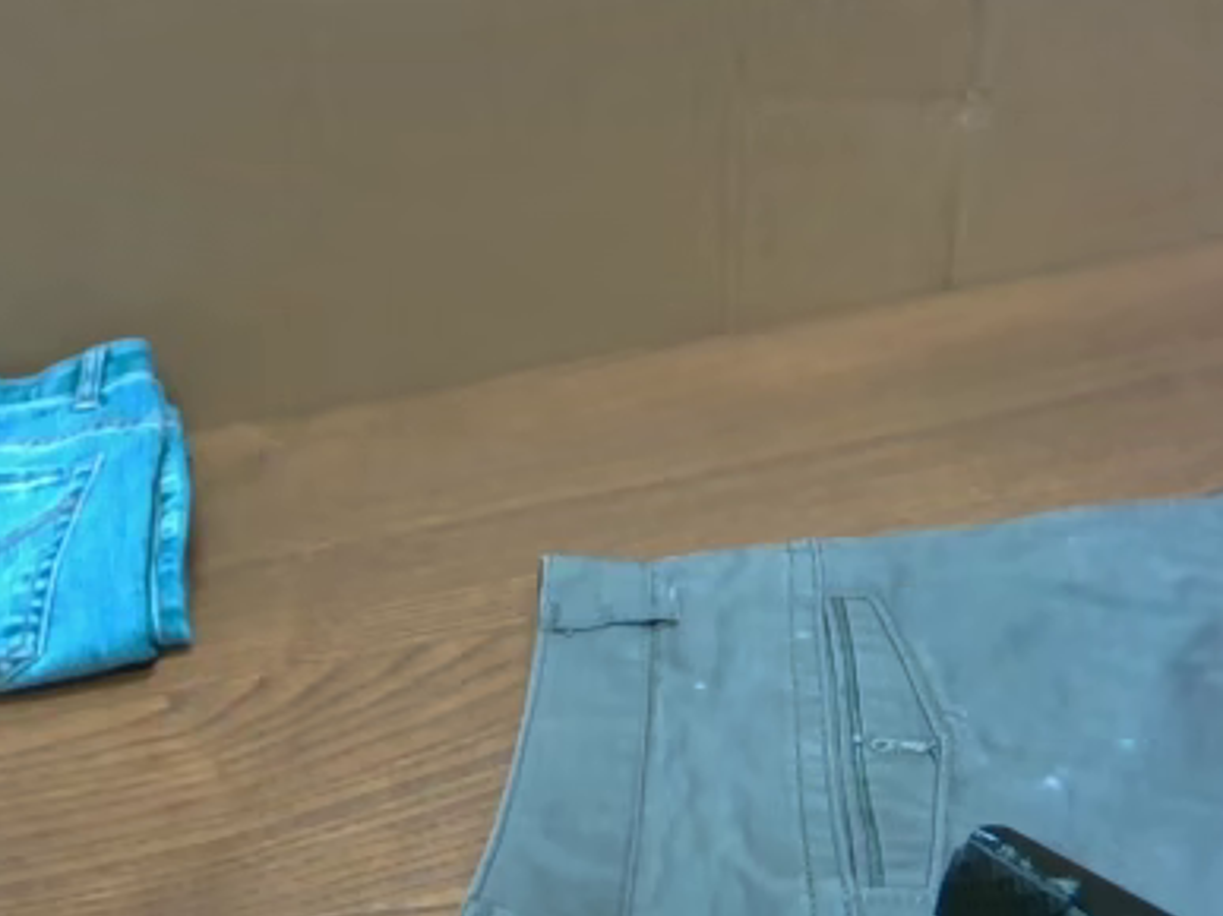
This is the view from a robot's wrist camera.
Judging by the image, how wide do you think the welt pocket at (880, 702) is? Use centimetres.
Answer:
3.5 cm
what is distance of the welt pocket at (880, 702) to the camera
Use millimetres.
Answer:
342 mm
